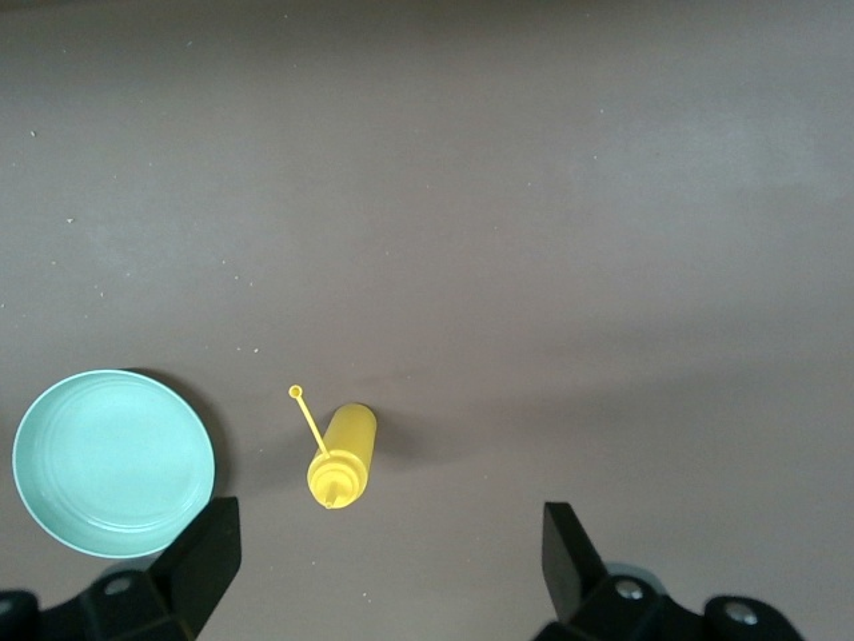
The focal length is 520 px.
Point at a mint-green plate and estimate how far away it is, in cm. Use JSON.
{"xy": [114, 454], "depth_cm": 53.7}
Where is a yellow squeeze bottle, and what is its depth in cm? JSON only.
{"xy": [339, 470], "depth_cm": 40.3}
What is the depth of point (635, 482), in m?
0.57
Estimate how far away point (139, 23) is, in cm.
49.3
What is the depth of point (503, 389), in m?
0.55
